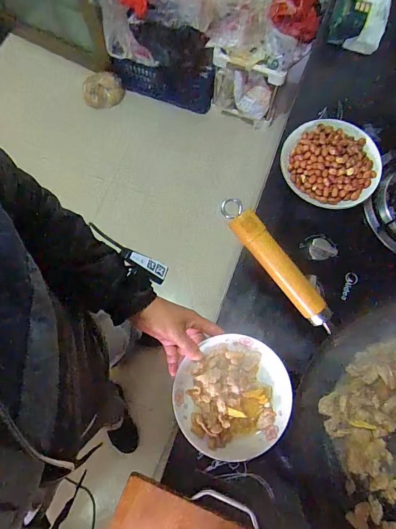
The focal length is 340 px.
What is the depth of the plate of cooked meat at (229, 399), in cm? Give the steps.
Endpoints: (231, 333), (231, 462)
True span ≈ 19.4 cm
Apparent span = 462 - 333 = 129 px
Distance = focal length × true span / apparent span = 340 × 19.4 / 129 = 51.1 cm
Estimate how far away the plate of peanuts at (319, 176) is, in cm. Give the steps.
Endpoints: (280, 165), (382, 165)
True span ≈ 18.4 cm
Apparent span = 382 - 280 = 102 px
Distance = focal length × true span / apparent span = 340 × 18.4 / 102 = 61.3 cm
